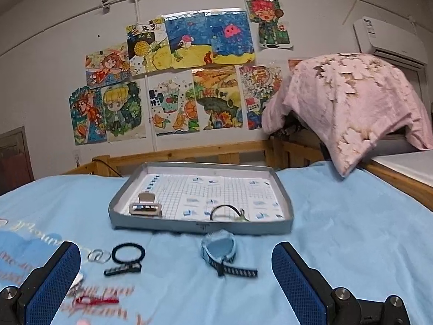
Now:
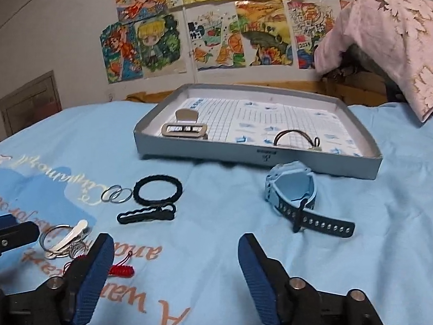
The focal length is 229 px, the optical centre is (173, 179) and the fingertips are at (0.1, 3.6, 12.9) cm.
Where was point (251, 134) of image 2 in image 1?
[195, 208]
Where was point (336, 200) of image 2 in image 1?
[252, 252]
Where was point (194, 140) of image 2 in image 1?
[151, 218]
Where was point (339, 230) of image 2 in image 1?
[248, 274]
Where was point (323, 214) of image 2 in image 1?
[237, 265]
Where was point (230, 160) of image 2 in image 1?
[178, 230]
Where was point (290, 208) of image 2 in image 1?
[215, 263]
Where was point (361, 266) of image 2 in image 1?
[259, 295]
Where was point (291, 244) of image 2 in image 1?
[215, 285]
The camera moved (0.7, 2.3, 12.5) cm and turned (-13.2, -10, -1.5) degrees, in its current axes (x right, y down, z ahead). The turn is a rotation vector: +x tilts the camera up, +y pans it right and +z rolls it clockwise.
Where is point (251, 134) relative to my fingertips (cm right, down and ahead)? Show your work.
Same point in image 1: (195, 208)
Lens distortion: too large to triangulate
Depth by eye ≈ 33.5 cm
Right of the camera ≈ 12.0 cm
Down from the camera ≈ -6.9 cm
Offset = (right, down, depth) − fingertips = (12.0, -6.9, 33.5) − (0.1, 3.6, 12.9) = (11.9, -10.5, 20.6) cm
If I closed now, would that point be between the fingertips? no
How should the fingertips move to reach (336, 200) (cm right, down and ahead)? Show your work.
Same point in image 1: (252, 252)
Lens distortion: too large to triangulate
Depth by eye ≈ 18.6 cm
Right of the camera ≈ 16.2 cm
Down from the camera ≈ 2.1 cm
Offset = (right, down, depth) − fingertips = (16.2, 2.1, 18.6) − (0.1, 3.6, 12.9) = (16.1, -1.5, 5.7) cm
If I closed now, would that point be between the fingertips? no
